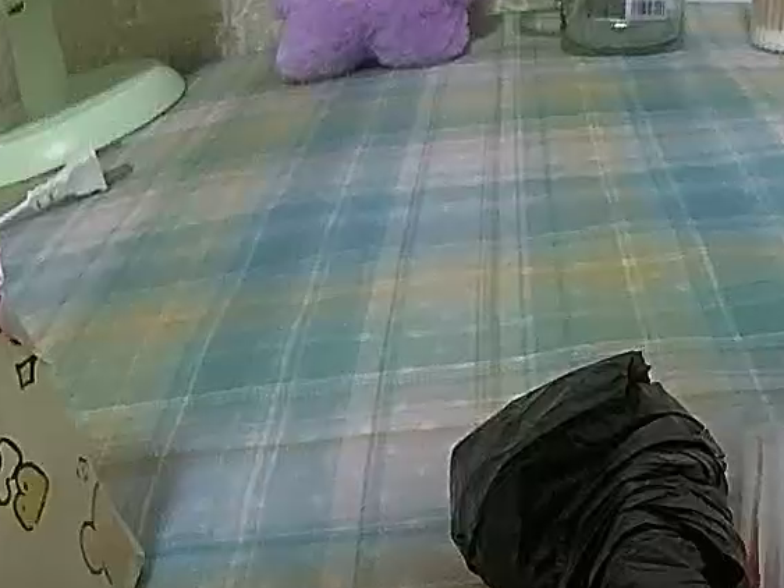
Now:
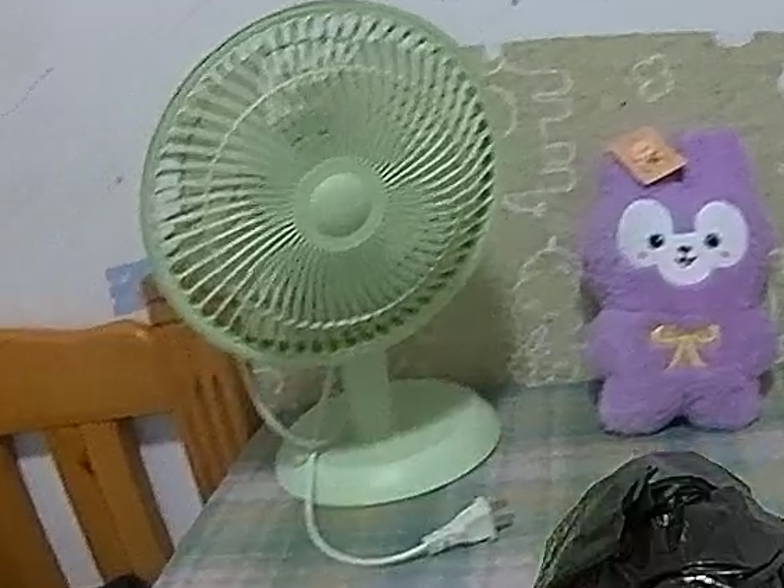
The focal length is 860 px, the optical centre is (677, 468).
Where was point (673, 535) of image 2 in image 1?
moved
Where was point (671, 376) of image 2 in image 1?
[346, 2]
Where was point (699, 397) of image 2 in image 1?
[381, 26]
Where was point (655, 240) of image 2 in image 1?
out of view
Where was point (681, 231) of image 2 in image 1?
out of view
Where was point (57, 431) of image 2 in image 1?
out of view
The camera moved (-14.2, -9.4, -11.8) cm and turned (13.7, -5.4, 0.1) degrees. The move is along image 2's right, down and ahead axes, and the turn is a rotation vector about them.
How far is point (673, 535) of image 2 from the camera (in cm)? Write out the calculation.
In image 1: it moved, so can't triangulate
Estimated depth ≈ 10.5 cm
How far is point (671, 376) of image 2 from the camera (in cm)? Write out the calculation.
In image 1: (346, 2)
Lens distortion: too large to triangulate
Estimated depth ≈ 59.6 cm
